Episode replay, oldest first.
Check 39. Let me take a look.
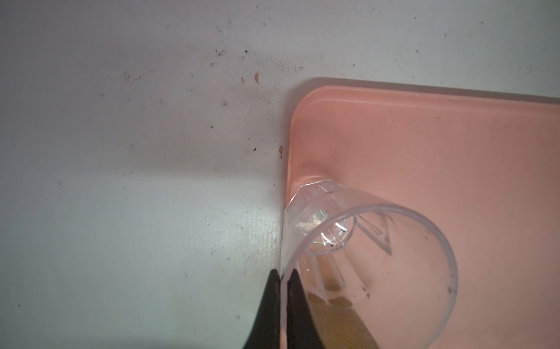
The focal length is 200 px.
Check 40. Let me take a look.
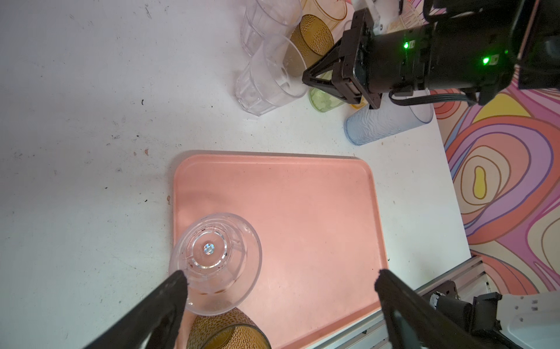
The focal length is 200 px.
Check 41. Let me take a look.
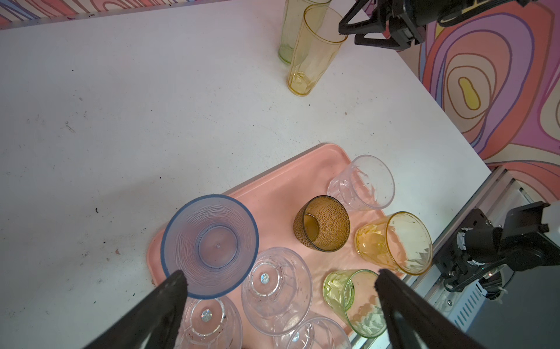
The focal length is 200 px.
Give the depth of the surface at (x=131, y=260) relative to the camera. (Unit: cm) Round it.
around 27 cm
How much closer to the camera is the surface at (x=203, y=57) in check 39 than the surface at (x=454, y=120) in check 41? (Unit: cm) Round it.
44 cm
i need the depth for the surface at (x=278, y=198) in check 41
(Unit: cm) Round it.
around 35 cm
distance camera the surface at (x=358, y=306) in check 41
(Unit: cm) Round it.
around 29 cm
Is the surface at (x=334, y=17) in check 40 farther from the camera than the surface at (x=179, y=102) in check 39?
yes
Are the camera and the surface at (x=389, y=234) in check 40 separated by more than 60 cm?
no
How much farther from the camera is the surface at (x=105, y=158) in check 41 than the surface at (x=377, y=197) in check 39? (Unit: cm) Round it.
11 cm
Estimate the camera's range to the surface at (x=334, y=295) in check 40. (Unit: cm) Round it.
around 34 cm
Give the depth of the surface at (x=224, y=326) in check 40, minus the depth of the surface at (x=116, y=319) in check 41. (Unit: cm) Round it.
-8 cm
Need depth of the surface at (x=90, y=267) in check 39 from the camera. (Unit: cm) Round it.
around 18 cm
